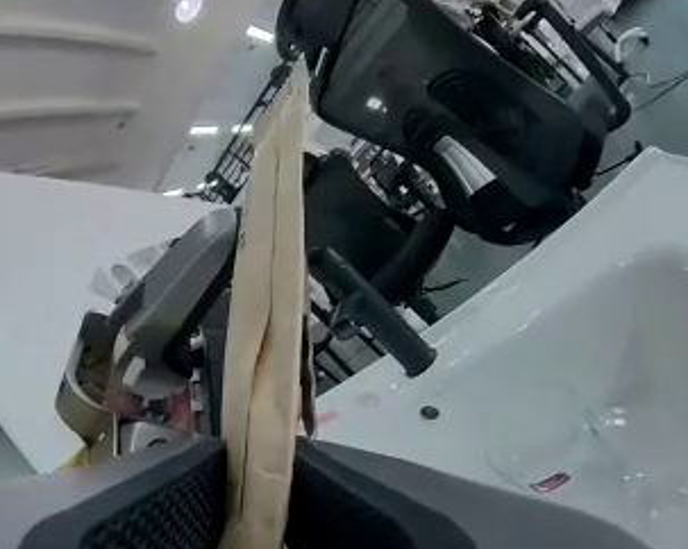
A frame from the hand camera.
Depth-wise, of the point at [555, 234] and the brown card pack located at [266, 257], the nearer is the brown card pack located at [266, 257].
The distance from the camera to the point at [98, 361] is 0.151 meters.
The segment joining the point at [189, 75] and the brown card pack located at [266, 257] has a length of 6.458 meters.
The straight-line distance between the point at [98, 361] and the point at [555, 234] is 0.444 meters.
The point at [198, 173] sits 5.939 meters from the camera.
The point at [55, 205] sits 2.395 meters from the camera.
